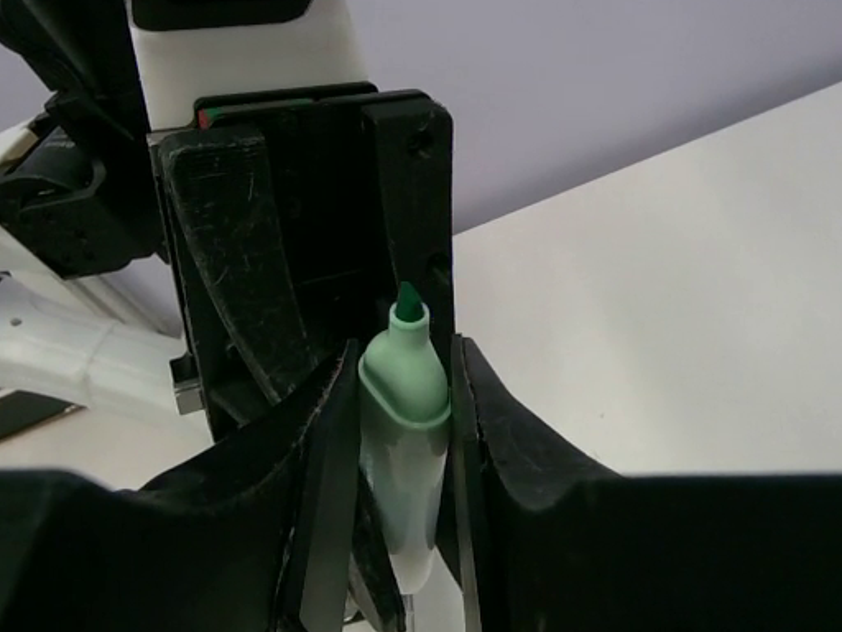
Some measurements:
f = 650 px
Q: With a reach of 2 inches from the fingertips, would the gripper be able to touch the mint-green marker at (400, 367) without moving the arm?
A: Yes
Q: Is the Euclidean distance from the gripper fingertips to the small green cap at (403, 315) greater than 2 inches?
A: No
